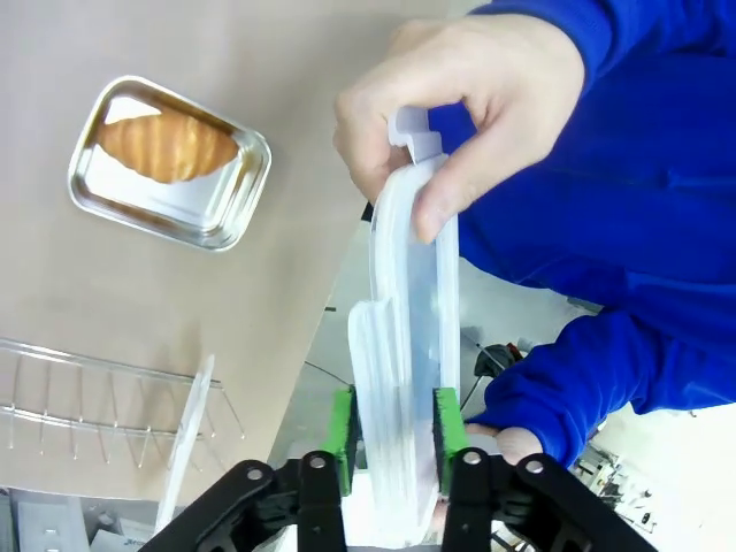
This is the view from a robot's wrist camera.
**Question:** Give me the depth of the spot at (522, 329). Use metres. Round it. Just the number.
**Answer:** 2.80

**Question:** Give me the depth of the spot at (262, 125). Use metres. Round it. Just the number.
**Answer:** 0.43

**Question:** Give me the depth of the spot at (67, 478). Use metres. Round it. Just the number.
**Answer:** 0.40

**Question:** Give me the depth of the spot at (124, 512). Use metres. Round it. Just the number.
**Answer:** 1.39

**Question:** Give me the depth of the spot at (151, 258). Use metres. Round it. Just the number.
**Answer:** 0.41

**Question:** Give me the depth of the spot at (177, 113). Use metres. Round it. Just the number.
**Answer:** 0.35

